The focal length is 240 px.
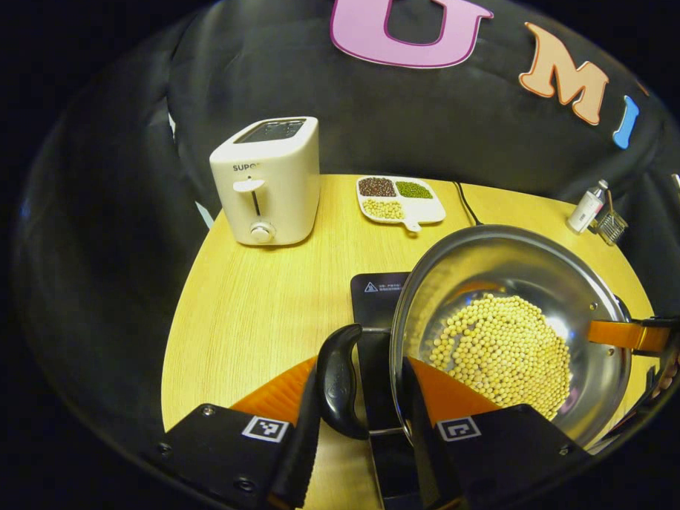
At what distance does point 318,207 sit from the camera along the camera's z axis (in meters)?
0.411

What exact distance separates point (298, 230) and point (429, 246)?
19.9cm

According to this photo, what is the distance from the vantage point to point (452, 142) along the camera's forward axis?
1.371 feet

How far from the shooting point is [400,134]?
1.378ft

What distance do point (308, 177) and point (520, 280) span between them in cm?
28.3

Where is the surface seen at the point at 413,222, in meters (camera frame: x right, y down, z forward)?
(0.118, -0.060, 0.365)

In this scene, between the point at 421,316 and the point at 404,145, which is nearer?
the point at 421,316

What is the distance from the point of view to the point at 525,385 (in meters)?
0.133

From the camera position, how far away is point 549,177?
0.427m

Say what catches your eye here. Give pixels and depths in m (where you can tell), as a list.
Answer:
- small wire basket (611, 226)
- white toaster (267, 182): 0.255 m
- cord (464, 202)
- yellow table (245, 317): 0.266 m
- bottle (589, 206)
- black cooktop (373, 296): 0.235 m

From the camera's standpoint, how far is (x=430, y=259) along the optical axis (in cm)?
15.9

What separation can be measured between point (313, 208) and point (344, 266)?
0.115 m

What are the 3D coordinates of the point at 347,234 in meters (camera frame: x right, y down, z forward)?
(0.012, -0.035, 0.363)

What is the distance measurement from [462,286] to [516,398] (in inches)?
5.35

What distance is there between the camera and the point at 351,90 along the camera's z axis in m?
0.347

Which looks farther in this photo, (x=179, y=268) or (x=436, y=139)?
(x=179, y=268)

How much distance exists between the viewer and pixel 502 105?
307 millimetres

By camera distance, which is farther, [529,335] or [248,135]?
[248,135]
